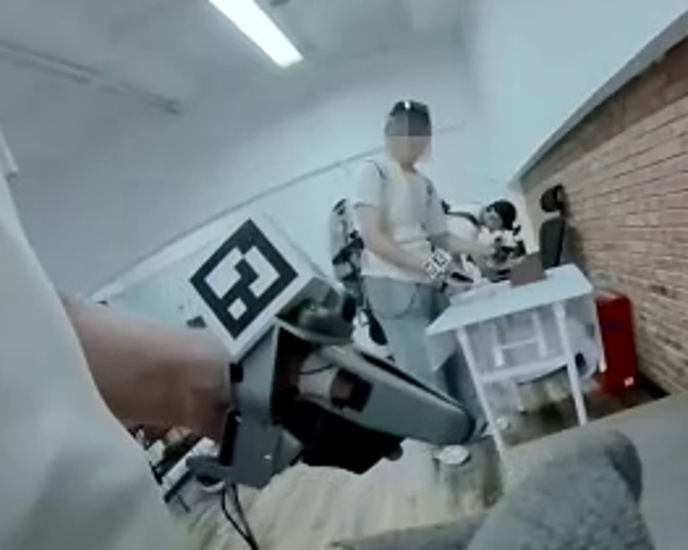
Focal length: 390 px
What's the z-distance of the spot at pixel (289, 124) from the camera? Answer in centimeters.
436.6 cm or so.
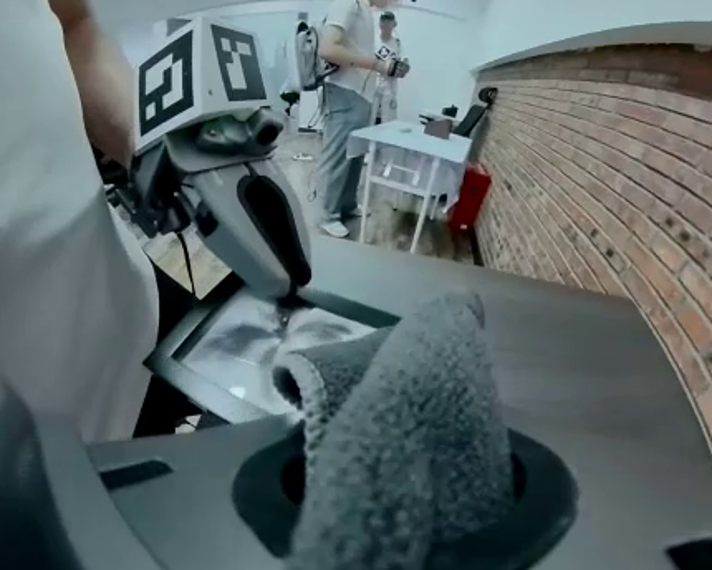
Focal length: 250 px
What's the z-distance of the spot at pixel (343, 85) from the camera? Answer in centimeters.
114.9 cm or so.
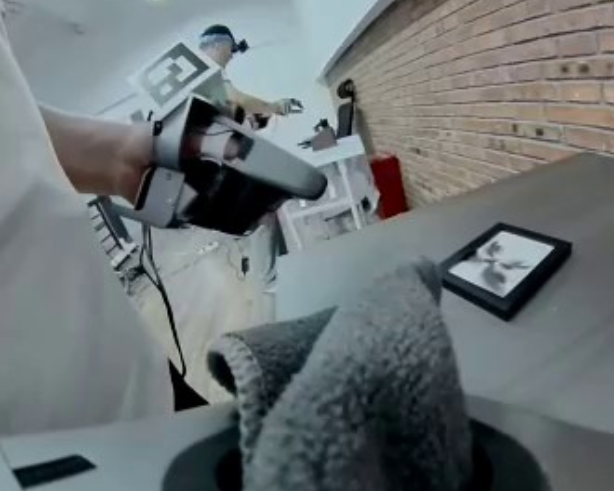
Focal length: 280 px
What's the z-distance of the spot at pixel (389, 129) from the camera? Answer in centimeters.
192.4 cm or so.
